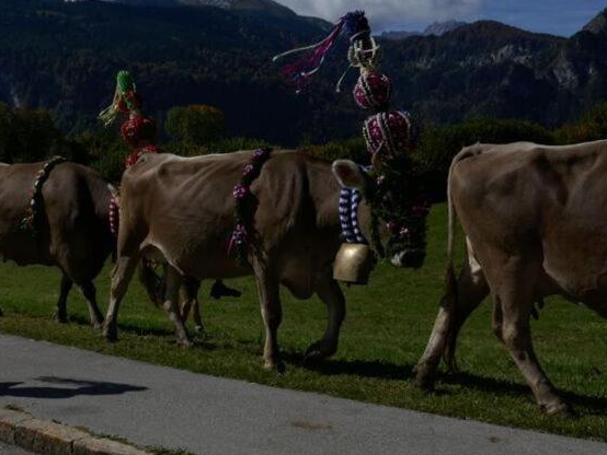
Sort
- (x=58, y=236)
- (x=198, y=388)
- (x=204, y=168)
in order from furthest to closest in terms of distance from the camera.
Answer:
(x=58, y=236) → (x=204, y=168) → (x=198, y=388)

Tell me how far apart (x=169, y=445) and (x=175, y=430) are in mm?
431

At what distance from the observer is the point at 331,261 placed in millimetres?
9659

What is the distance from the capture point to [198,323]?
12.8 meters

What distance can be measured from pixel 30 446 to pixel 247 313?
35.1ft

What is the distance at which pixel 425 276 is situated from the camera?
943 inches

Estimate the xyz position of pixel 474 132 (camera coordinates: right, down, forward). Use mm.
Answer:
(7909, -4404, 46857)

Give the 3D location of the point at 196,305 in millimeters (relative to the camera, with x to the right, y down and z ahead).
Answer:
(-1429, 1049, 13138)

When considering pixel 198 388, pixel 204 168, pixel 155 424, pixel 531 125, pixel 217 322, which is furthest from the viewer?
pixel 531 125

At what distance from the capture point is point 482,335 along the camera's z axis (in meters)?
15.0

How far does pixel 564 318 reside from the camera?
16897mm

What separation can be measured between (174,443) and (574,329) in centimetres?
1050

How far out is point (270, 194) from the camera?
31.2 feet

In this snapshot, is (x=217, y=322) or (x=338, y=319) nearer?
(x=338, y=319)

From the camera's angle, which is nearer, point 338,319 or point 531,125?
point 338,319

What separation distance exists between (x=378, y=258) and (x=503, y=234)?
1576 millimetres

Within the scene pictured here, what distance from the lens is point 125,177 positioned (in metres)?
11.2

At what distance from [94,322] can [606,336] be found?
7.50 meters

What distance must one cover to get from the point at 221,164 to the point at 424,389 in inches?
136

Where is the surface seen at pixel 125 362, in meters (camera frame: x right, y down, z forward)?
(-1.76, 1.34, 9.64)

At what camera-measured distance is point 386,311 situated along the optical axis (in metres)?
19.3

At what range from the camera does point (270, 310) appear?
937 cm

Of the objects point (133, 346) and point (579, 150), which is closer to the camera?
point (579, 150)
